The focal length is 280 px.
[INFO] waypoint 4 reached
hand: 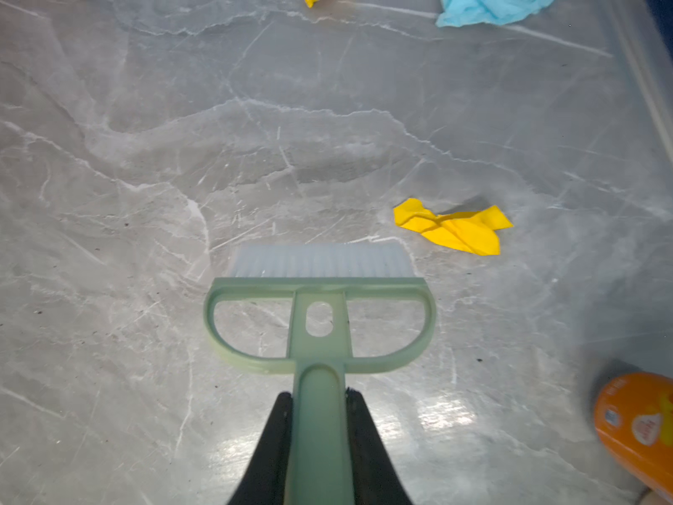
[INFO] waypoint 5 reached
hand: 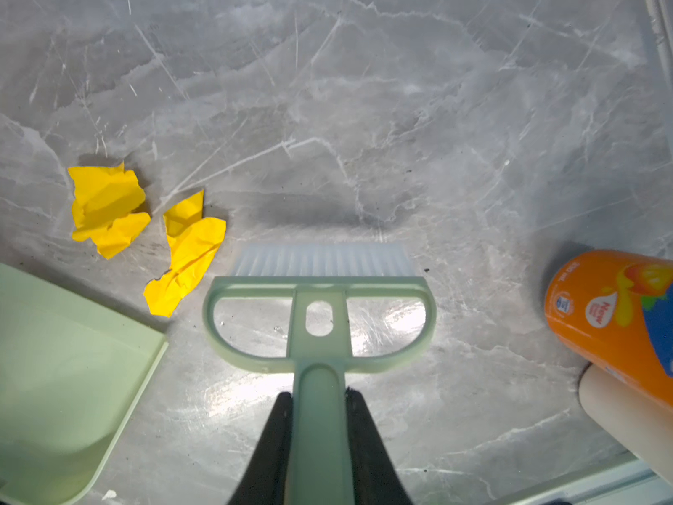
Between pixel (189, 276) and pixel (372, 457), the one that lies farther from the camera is pixel (189, 276).
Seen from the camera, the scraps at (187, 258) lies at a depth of 0.190 m.
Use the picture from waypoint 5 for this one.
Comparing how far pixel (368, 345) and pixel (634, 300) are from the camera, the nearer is pixel (634, 300).
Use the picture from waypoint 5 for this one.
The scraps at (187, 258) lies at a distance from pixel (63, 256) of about 0.091 m.
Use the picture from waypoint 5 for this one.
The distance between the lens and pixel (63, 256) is 0.190 m.
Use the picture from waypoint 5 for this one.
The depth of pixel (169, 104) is 0.176 m.
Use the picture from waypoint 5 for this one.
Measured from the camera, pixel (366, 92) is 0.178 m away.
